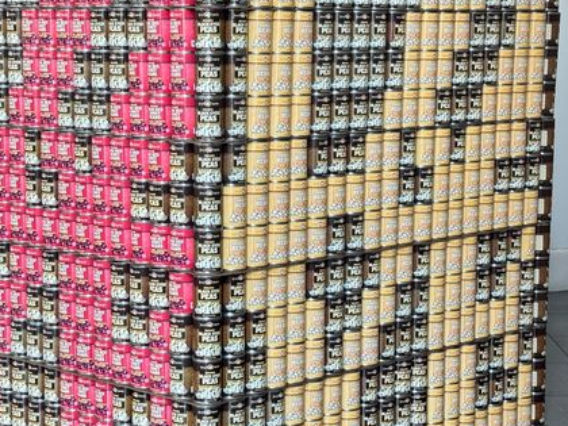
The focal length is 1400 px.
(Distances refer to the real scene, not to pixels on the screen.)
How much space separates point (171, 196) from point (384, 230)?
0.96 meters

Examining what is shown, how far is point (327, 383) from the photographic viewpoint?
5.11 metres

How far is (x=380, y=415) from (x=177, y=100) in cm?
153

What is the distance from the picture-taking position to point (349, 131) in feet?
16.7

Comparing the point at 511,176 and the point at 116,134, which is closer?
the point at 116,134

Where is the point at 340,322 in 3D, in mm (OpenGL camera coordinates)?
(206, -402, -5127)

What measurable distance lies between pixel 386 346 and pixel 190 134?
4.13 feet

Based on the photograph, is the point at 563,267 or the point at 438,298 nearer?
the point at 438,298

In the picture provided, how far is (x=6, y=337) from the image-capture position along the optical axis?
5.40m

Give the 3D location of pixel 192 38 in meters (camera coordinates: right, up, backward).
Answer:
(-0.30, 0.57, -4.58)

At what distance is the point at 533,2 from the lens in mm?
5784

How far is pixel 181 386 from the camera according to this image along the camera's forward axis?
4.72 m

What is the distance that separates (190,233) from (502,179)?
1.65 meters

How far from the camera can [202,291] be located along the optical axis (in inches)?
184

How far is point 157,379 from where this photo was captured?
479 centimetres

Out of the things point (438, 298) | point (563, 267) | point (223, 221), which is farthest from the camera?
point (563, 267)

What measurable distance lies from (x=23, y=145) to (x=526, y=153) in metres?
2.09

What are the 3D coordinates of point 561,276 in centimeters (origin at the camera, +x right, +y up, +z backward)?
(177, -40, -889)

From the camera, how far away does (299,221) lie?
16.2ft

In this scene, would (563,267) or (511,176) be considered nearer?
(511,176)

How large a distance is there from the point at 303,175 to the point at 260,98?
1.19 feet

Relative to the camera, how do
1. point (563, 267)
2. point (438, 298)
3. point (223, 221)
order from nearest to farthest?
point (223, 221), point (438, 298), point (563, 267)

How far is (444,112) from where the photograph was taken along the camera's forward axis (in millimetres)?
5459
